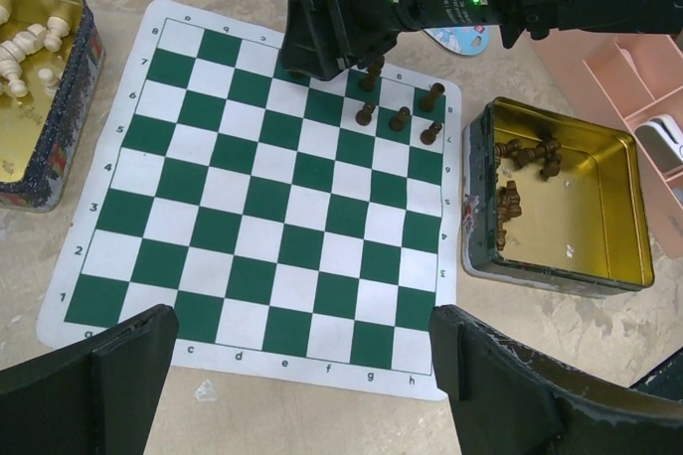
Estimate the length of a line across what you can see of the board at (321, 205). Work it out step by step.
Actual size ≈ 33.4 cm
Opposite edges: (90, 170), (458, 227)
Size in pixels = √((458 - 90)² + (227 - 170)²) = 372 px
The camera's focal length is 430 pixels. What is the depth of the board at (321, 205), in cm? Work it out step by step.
Depth = focal length · actual size / size in pixels = 430 · 33.4 / 372 = 38.6 cm
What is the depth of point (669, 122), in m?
0.467
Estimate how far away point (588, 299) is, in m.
0.437
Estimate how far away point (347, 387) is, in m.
0.350
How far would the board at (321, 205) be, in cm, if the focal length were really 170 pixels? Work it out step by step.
Depth = focal length · actual size / size in pixels = 170 · 33.4 / 372 = 15.3 cm
